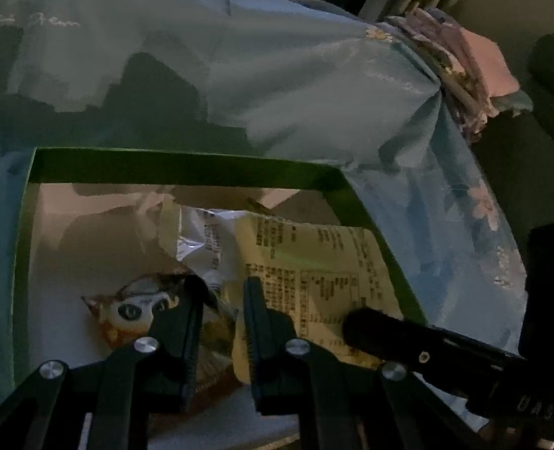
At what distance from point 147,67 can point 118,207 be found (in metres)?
0.180

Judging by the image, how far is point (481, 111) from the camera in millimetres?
555

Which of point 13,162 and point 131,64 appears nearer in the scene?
point 13,162

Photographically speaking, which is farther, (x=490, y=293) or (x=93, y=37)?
(x=490, y=293)

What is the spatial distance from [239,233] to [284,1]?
396mm

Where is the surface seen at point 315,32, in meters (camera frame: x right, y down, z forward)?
(0.064, -0.268, 0.380)

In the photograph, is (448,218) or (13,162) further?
(448,218)

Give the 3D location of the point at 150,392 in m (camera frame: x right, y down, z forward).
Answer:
(-0.030, 0.042, 0.065)

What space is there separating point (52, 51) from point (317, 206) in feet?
1.076

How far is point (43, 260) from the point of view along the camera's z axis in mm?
177

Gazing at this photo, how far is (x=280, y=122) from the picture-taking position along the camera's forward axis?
15.92 inches

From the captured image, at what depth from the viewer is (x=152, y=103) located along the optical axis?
318 millimetres

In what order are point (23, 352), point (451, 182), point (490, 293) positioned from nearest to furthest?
point (23, 352), point (490, 293), point (451, 182)

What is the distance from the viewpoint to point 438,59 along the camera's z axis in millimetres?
568

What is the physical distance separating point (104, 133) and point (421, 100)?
58.1 cm

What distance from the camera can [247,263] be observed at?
13.4 centimetres

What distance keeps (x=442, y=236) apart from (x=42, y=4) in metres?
0.637

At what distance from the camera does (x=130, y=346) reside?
7.3 cm

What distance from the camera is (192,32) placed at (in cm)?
30.2

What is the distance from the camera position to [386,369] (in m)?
0.072

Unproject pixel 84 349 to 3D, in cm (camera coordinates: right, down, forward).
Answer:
(-12.0, 8.4, 16.2)

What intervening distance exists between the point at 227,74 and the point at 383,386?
372 mm

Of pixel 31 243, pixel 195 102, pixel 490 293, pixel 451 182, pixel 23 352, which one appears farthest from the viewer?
pixel 451 182
